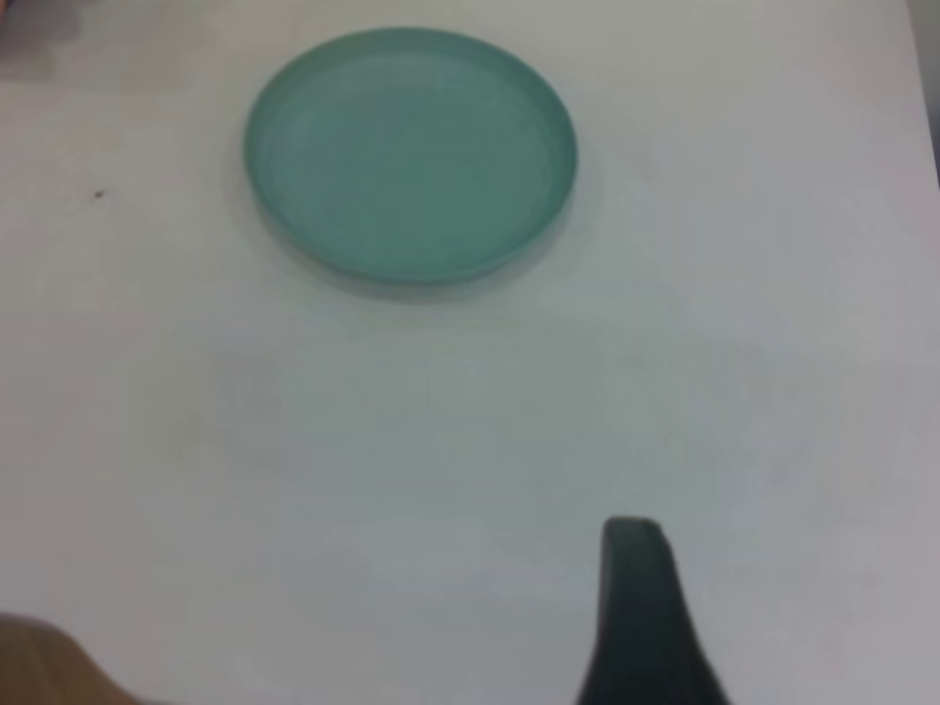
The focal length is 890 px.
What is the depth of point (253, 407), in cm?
47.6
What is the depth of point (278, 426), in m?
0.472
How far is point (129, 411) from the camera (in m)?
0.471
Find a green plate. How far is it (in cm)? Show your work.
Location: (413, 153)
Edge pixels: (246, 154), (576, 154)
Size in pixels = 576 - 246 = 330 px
True size: about 20.5 cm
Distance from the camera = focal length * true size / size in pixels = 890 * 20.5 / 330 = 55.3 cm
